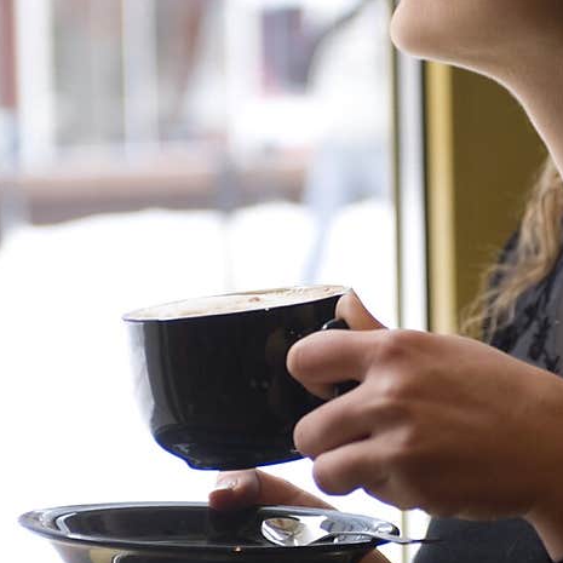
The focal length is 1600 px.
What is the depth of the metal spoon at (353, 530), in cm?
91.1
